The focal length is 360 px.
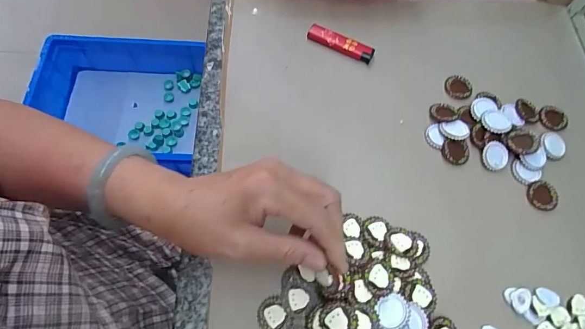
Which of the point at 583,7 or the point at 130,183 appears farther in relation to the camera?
the point at 583,7

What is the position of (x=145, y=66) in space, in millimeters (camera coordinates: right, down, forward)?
(-507, -337, 1253)

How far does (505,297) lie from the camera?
0.31m

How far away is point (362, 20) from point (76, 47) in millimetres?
1109

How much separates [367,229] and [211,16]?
304mm

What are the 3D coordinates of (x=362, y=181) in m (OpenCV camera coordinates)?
(0.081, 0.020, 0.425)

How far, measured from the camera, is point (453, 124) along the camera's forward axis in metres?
0.36

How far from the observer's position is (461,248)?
0.41 metres

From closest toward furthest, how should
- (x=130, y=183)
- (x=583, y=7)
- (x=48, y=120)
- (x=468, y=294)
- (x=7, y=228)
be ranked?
(x=7, y=228), (x=130, y=183), (x=48, y=120), (x=468, y=294), (x=583, y=7)

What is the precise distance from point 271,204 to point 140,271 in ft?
0.67

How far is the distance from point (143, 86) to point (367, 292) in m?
1.20

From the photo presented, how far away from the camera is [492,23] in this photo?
43.2 cm

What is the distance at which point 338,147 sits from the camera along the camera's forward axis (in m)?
0.41

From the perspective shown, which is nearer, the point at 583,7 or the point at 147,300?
the point at 147,300

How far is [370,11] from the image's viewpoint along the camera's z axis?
0.44m

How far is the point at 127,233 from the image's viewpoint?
39.8cm

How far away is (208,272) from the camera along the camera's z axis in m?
0.32

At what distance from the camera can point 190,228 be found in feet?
0.78

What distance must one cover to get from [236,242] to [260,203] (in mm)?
31

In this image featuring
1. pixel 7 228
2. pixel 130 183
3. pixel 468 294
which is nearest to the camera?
pixel 7 228

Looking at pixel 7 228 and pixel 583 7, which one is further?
pixel 583 7

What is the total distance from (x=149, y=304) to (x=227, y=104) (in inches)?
7.89

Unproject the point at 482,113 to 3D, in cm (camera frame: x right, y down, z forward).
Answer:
(19.5, -5.3, 37.3)
